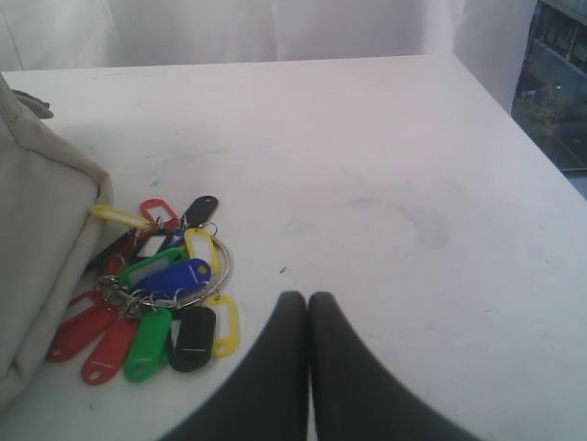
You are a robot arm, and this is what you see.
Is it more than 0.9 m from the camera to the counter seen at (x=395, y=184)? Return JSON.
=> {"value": false}
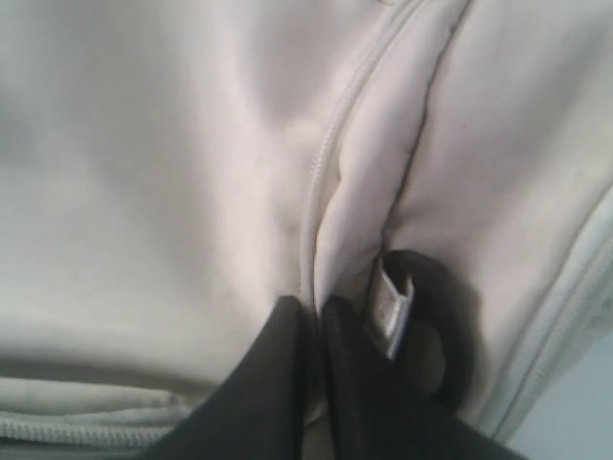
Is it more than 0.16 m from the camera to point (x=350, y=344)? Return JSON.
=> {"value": false}
